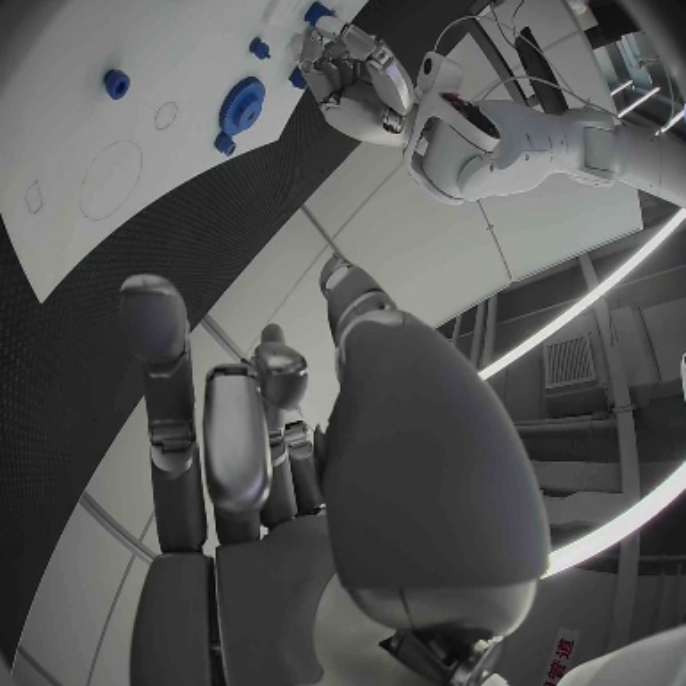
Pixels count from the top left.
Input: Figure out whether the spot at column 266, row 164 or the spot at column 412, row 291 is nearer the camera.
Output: the spot at column 266, row 164
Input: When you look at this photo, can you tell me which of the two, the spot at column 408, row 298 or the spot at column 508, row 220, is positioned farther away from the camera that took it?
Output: the spot at column 408, row 298
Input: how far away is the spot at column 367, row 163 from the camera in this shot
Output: 1.5 m
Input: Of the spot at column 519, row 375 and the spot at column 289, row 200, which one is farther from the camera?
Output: the spot at column 519, row 375
